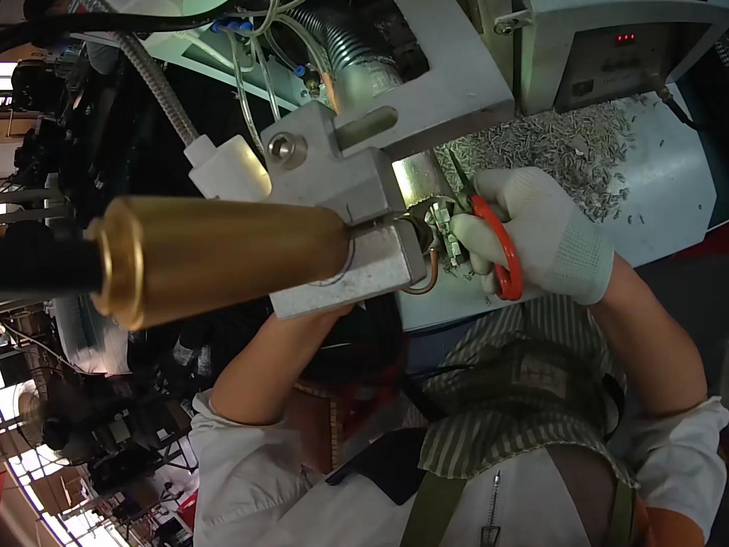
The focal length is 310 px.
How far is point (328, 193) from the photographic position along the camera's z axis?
7.1 centimetres

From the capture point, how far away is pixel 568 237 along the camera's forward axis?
0.15 meters

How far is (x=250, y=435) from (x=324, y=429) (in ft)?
1.65

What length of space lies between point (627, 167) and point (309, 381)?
70.1 cm

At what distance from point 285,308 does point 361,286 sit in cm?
6.3

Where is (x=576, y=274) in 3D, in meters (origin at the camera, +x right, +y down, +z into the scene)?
(0.125, 0.001, 0.153)

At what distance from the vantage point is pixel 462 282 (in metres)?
0.26

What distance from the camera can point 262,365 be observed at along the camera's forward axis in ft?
0.87

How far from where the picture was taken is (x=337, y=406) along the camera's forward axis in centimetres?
68.5

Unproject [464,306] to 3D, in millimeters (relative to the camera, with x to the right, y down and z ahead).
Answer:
(88, 30, 264)

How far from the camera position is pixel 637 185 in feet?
0.59

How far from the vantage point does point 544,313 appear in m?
0.40

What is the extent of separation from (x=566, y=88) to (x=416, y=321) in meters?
0.24

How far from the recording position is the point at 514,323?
407 mm

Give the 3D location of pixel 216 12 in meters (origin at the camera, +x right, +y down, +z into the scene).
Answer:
(-0.054, -0.094, 0.073)

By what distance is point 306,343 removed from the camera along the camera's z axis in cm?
26.0
